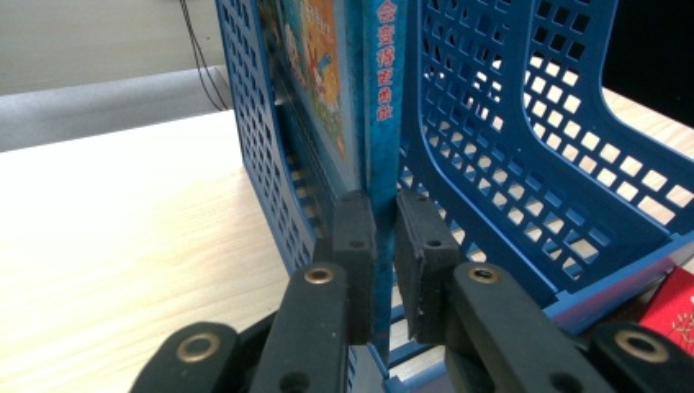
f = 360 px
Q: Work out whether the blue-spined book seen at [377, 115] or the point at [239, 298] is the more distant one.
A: The point at [239, 298] sits farther back.
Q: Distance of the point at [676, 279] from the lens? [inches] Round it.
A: Roughly 9 in.
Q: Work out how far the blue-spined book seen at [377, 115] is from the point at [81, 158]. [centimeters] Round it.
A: Somewhere around 35 cm.
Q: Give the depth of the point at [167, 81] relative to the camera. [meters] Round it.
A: The camera is 1.72 m from the point at [167, 81].
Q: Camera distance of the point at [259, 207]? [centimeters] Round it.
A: Around 30 cm.
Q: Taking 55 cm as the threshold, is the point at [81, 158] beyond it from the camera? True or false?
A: false
